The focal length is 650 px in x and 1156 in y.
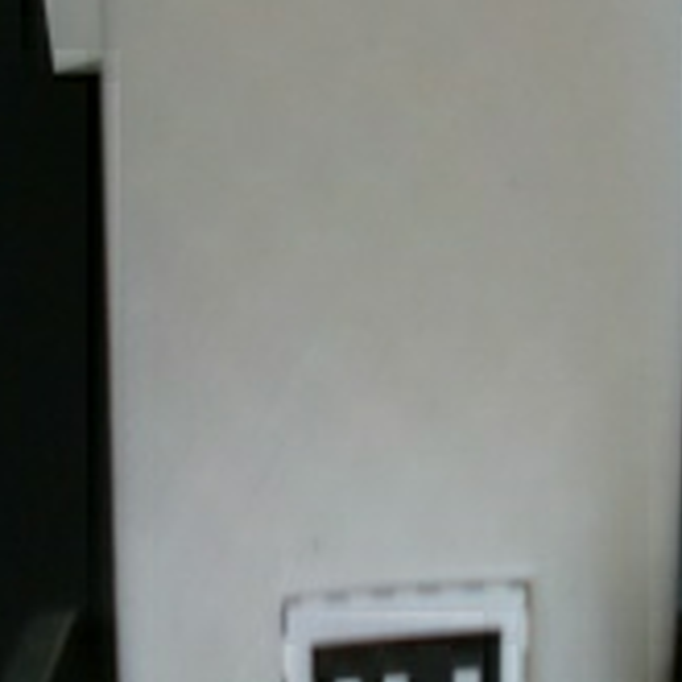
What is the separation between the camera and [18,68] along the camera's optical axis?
22.7 cm

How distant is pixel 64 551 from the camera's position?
0.249 m

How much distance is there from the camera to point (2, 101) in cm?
22.9

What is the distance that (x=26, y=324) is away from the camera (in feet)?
0.784

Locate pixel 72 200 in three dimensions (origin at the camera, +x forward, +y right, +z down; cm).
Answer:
(23.2, -9.4, -2.8)

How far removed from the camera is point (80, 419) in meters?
0.242

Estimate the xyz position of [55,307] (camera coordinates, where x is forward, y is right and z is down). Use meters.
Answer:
(0.238, -0.102, -0.007)

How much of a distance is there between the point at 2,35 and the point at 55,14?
0.043 meters

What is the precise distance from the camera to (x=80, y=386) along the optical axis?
0.789 feet

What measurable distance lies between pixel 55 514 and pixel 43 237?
58 mm

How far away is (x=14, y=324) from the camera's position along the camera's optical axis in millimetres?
239

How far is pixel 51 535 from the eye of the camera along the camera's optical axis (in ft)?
0.816

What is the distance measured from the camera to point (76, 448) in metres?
0.244

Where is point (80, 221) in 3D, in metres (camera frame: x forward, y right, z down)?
(0.232, -0.091, -0.024)
